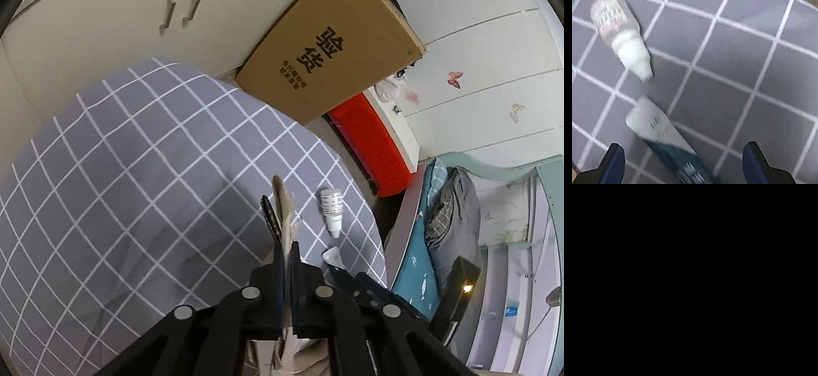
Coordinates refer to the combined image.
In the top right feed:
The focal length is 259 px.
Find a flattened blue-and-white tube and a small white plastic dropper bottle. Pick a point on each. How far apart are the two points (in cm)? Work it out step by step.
Flattened blue-and-white tube: at (691, 180), depth ≈ 12.2 cm
Small white plastic dropper bottle: at (620, 30), depth ≈ 14.6 cm
Offset across the image ≈ 8.9 cm
Depth offset = 14.6 - 12.2 = 2.4 cm
Total distance = √(offset across the image² + depth offset²) = √(8.9² + 2.4²) = 9.2 cm
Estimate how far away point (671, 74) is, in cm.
15.1
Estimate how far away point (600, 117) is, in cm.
15.6
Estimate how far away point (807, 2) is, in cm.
14.2
